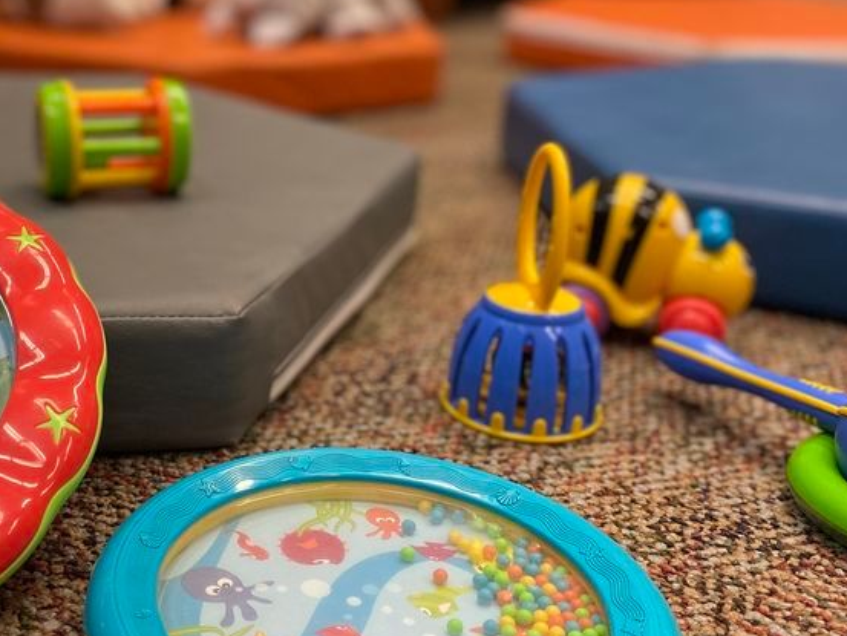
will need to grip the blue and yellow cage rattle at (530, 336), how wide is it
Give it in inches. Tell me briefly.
Close to 2.3 in.
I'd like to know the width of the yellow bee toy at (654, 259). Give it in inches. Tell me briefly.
Approximately 2.8 in.
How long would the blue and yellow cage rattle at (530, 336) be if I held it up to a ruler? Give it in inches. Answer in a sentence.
It comes to about 4.9 in.
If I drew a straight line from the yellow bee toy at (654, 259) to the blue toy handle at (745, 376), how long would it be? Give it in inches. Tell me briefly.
About 3.6 in, straight-line.
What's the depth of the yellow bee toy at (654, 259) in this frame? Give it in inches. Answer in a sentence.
Its depth is about 32.8 in.
